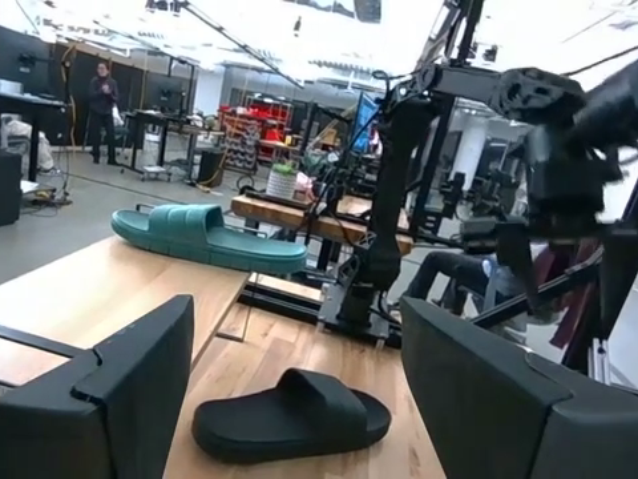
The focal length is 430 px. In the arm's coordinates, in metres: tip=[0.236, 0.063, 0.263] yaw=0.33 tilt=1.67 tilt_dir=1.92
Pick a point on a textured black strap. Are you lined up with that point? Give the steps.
Textured black strap: pixel (324, 399)
Spot straight below the gripper: below the picture
Gap right in the picture ≈ 0.098 m
Gap up in the picture ≈ 0.318 m
Picture right, in the arm's axes = (cos(yaw), sin(yaw)) = (cos(0.33), sin(0.33)) = (0.946, 0.324)
Picture up, in the arm's axes = (-sin(yaw), cos(yaw)) = (-0.324, 0.946)
Move = gap right × picture right + gap up × picture up = 0.098 × (0.946, 0.324) + 0.318 × (-0.324, 0.946) = (-0.010, 0.333) m
Goal = tip + move = (0.236, 0.063) + (-0.010, 0.333) = (0.226, 0.396) m
Distance to move = √((-0.010)² + 0.333²) = 0.333 m
Lined up (within 0.02 m)? 0.333 ≥ 0.02, so no
